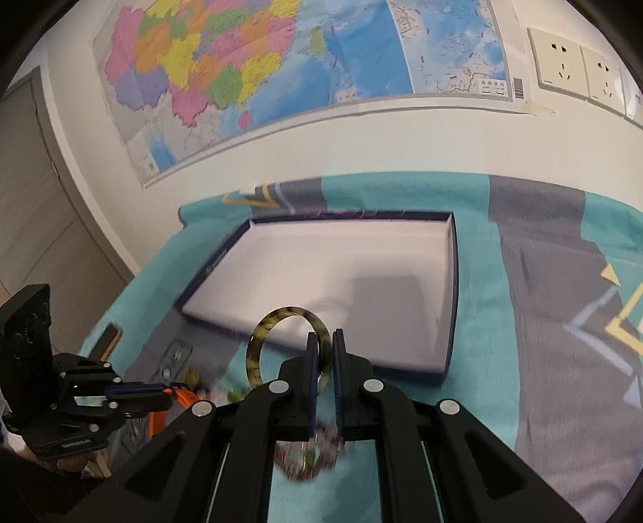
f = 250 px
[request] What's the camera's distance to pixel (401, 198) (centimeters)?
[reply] Looks like 32.8 centimeters.
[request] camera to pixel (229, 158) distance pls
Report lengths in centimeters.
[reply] That's 41.9 centimeters.
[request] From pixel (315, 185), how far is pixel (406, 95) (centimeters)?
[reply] Approximately 20.1 centimeters.
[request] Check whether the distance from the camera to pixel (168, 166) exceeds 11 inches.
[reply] Yes
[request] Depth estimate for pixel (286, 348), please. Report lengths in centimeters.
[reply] About 21.1 centimeters from the camera.
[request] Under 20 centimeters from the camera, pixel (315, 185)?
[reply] No
